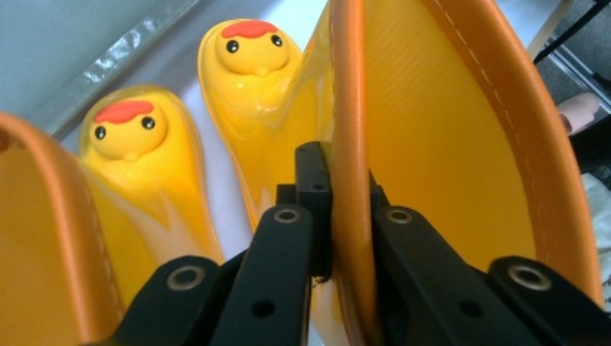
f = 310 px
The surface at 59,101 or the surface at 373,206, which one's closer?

The surface at 373,206.

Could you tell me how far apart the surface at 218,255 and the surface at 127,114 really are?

Around 12.0 cm.

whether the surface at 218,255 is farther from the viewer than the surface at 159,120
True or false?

True.

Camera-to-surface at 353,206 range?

Around 7.7 cm.

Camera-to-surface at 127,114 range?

Around 20.1 cm.

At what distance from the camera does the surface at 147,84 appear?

Around 25.5 cm.

